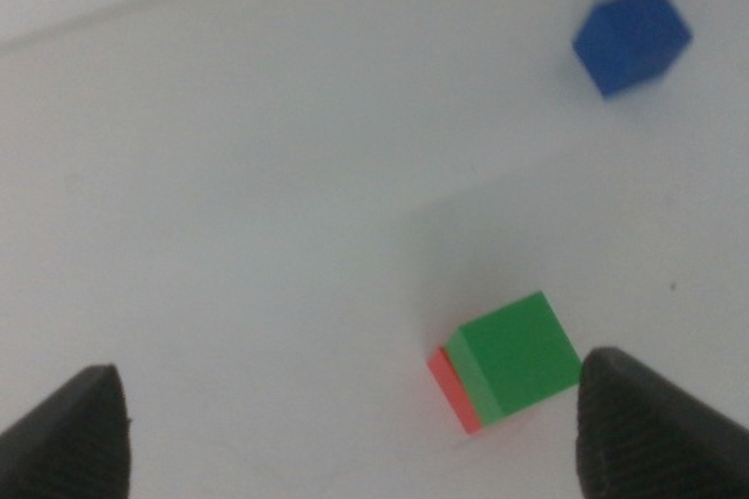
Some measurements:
With 0.1 m more along my pointing direction, would I still be short of the green cube seen at <511, 354>?
yes
To point directly at the blue cube seen at <635, 36>, which way does the arm need to shift in the wrist camera view, upward or downward?
up
From the wrist camera, does the blue cube seen at <635, 36> show up left or right of the gripper?
right
what's the side-to-side gap from the fingers to the green cube seen at <511, 354>
right 0.083 m
Tell me the distance from the camera to the blue cube seen at <635, 36>.
0.492 m
